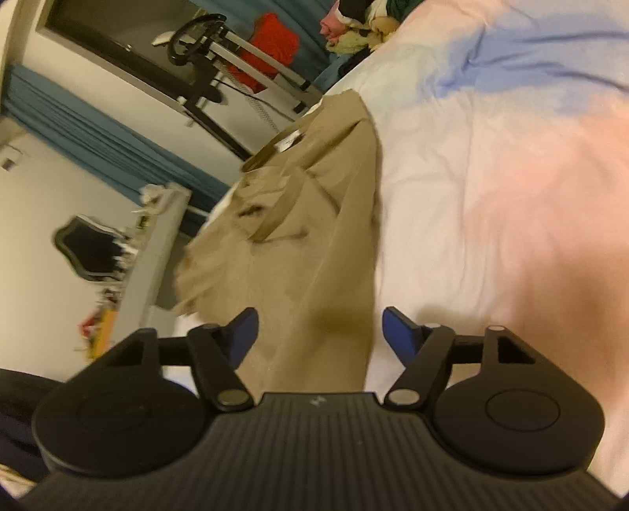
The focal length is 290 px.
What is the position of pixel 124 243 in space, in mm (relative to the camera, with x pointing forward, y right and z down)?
(1513, -1201, 14)

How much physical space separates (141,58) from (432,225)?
200.2 centimetres

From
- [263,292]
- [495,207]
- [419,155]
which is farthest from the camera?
[263,292]

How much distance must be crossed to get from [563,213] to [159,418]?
217 millimetres

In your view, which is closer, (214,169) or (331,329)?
(331,329)

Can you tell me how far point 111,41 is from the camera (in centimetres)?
116.7

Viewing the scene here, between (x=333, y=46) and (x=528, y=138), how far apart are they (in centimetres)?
120.3

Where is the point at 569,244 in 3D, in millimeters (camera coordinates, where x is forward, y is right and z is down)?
(129, 152, 2)

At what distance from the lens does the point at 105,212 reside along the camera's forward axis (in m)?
1.612

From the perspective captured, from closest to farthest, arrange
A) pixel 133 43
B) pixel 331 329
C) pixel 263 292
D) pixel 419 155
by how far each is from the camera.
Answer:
1. pixel 331 329
2. pixel 419 155
3. pixel 263 292
4. pixel 133 43

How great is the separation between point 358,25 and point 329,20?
158mm

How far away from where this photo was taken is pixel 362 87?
0.397m

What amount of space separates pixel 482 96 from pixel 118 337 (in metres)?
1.403

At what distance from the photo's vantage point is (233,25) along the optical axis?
42.63 inches

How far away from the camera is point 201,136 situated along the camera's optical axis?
1674 millimetres

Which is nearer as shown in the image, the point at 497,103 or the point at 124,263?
the point at 497,103

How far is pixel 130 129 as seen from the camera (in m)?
1.539

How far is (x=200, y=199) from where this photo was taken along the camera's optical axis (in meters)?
1.883

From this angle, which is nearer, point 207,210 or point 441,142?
point 441,142

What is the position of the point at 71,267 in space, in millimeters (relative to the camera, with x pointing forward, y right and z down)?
(1240, -1436, 153)

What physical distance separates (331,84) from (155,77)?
1198 mm

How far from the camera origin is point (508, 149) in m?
0.187

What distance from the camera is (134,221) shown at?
67.80 inches
